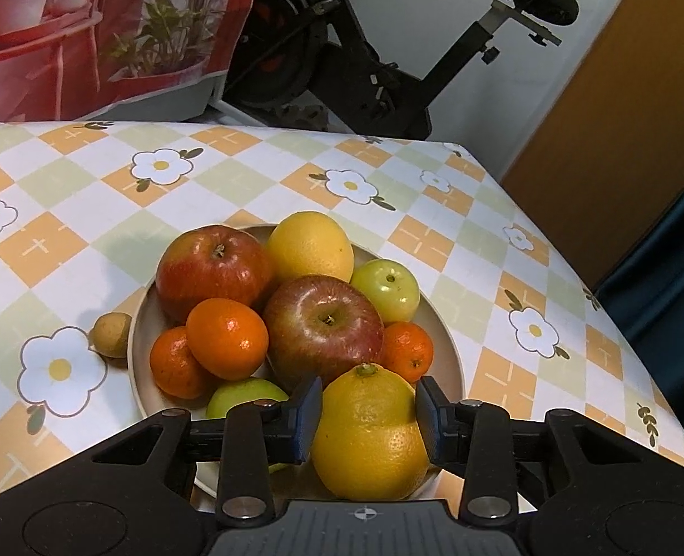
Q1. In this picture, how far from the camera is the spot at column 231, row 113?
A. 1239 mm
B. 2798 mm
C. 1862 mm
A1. A

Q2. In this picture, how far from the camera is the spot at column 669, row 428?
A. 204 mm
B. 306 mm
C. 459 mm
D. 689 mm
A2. B

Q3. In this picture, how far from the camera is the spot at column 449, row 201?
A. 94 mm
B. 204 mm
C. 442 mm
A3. C

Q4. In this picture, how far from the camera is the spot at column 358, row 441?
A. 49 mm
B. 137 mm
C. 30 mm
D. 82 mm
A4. B

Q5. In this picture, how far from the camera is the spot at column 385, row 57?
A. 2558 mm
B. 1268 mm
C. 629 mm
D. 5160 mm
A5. B

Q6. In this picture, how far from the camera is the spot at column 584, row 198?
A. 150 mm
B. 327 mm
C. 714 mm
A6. C

